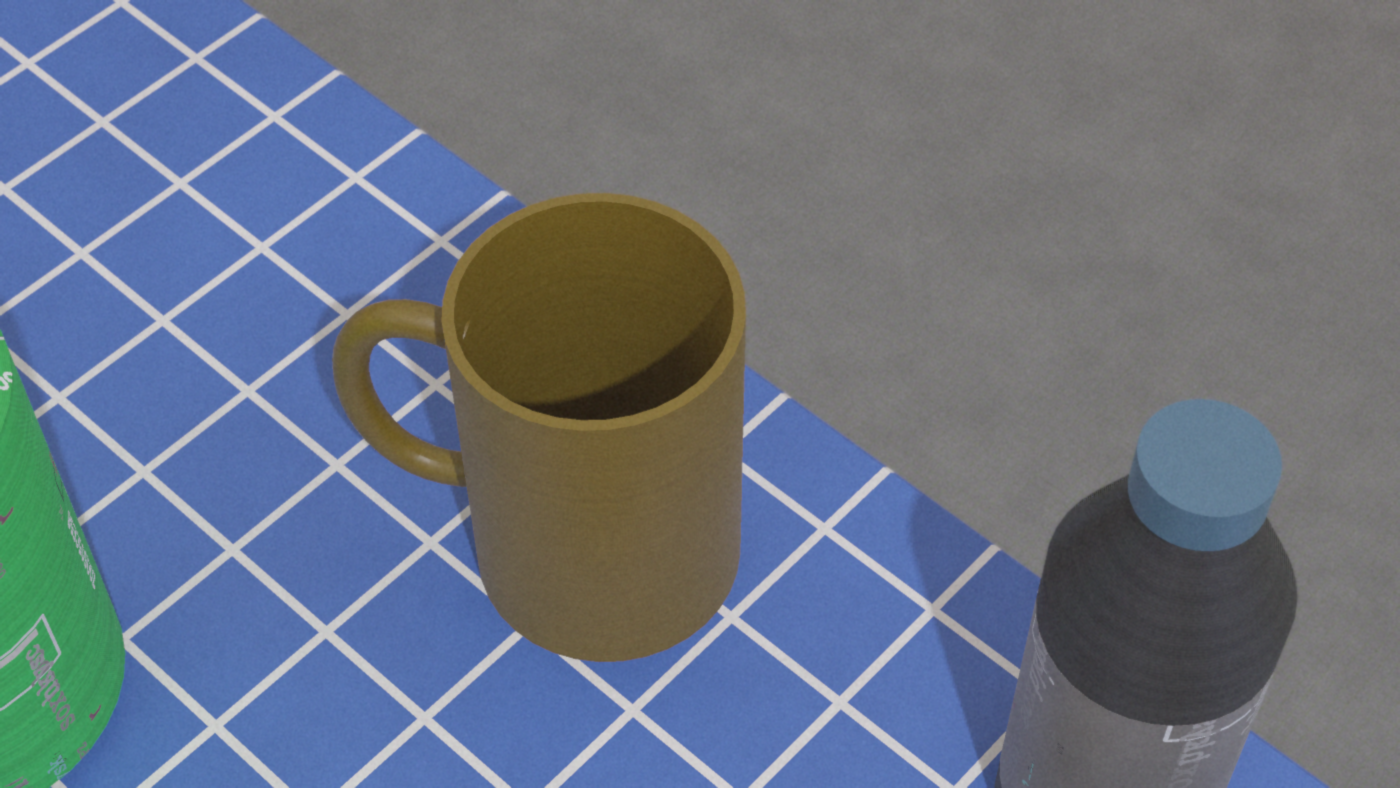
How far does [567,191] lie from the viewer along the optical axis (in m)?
1.968

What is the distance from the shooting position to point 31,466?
0.532m

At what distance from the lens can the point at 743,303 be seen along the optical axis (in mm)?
559

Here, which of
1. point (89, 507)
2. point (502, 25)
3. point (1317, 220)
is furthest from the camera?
point (502, 25)

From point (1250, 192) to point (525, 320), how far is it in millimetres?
1465

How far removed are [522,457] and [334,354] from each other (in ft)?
0.240

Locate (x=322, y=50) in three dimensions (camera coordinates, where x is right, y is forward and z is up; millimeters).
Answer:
(-347, 2071, 315)

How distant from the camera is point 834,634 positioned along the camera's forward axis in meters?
0.630

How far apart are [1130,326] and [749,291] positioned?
31.9 cm

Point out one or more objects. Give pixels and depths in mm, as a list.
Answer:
- bottle [1157,615]: 485 mm

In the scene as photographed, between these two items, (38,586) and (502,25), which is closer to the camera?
(38,586)

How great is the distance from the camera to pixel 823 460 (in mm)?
665

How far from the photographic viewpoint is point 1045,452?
180.2 centimetres

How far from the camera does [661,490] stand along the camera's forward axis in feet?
1.849

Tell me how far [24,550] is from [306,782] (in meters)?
0.110

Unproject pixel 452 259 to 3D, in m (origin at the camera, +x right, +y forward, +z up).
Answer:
(-0.078, 0.711, 0.042)

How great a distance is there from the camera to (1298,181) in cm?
197.3

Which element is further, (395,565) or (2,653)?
(395,565)
